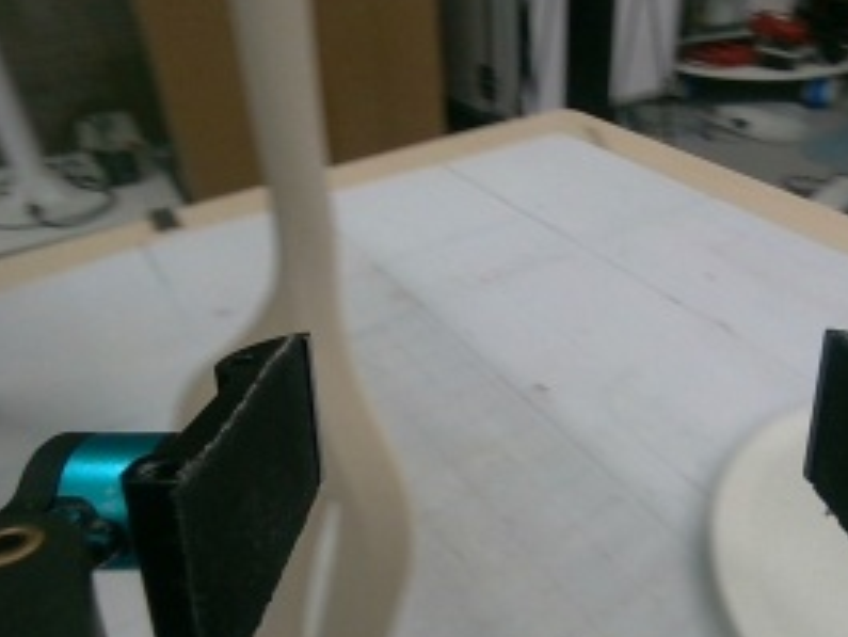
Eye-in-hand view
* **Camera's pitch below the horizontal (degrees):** 33
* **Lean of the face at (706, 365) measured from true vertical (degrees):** 90
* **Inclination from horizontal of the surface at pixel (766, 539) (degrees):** 2
